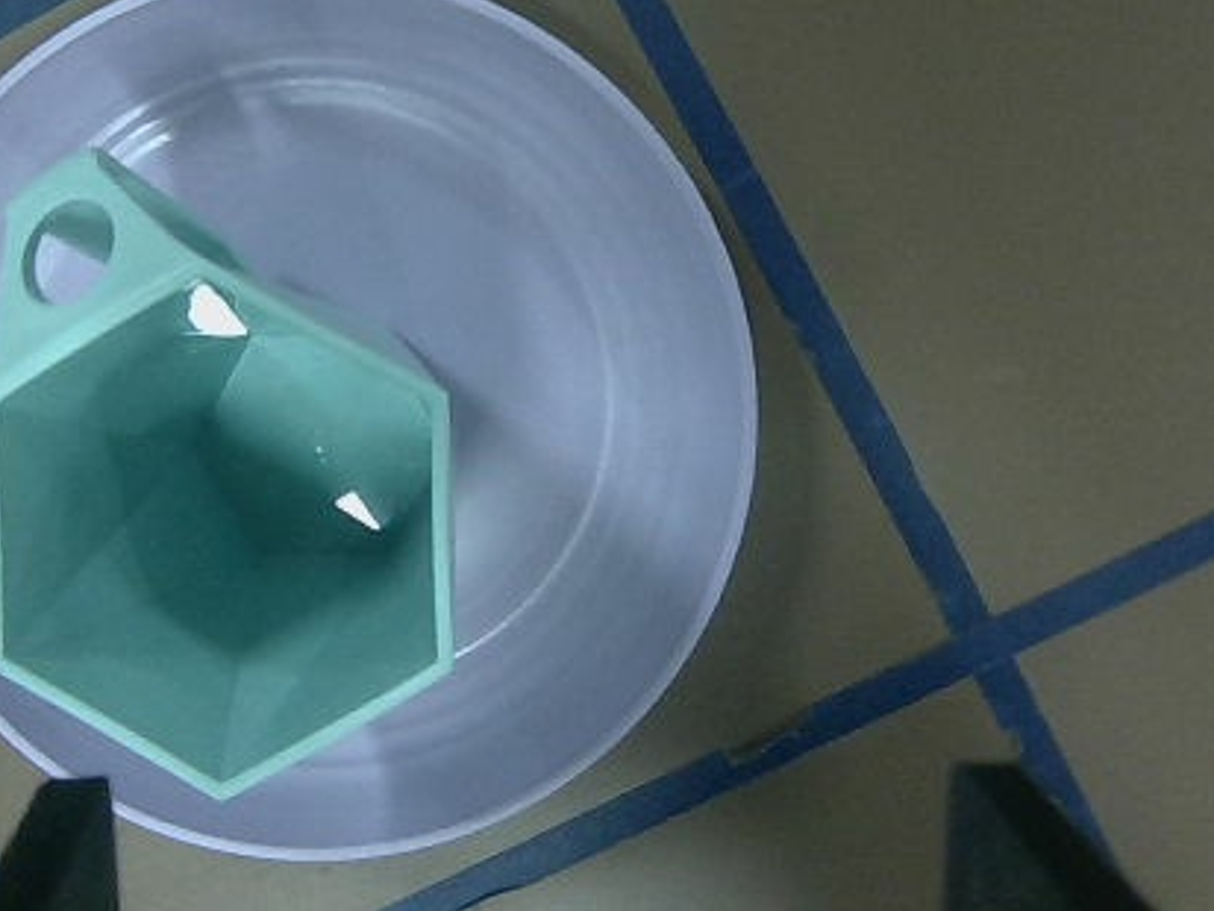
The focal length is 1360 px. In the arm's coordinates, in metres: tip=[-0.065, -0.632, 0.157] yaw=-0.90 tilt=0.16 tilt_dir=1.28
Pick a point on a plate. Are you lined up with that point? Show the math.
Plate: at (404, 157)
Spot straight below the gripper: (538, 570)
Error right in the picture: about -0.029 m
Error up in the picture: about 0.096 m
Picture right, in the arm's axes = (cos(yaw), sin(yaw)) = (cos(-0.90), sin(-0.90)) = (0.622, -0.783)
Picture up, in the arm's axes = (-sin(yaw), cos(yaw)) = (0.783, 0.622)
Move = error right * picture right + error up * picture up = -0.029 * (0.622, -0.783) + 0.096 * (0.783, 0.622) = (0.057, 0.082) m
New position = tip + move = (-0.065, -0.632) + (0.057, 0.082) = (-0.008, -0.550) m
Distance to move = sqrt(0.057^2 + 0.082^2) = 0.100 m
Lined up (within 0.02 m)? 0.100 >= 0.02, so no
